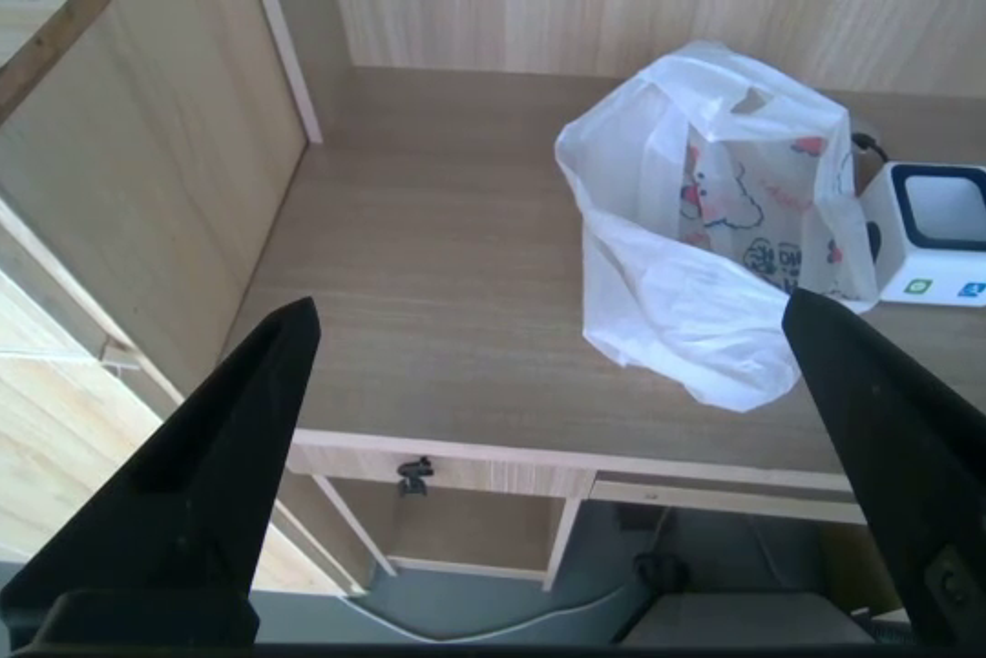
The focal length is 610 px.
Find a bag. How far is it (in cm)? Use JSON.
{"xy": [705, 161], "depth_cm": 59.0}
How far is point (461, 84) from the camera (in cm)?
68.7
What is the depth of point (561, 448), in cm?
44.1
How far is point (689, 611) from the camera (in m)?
1.004
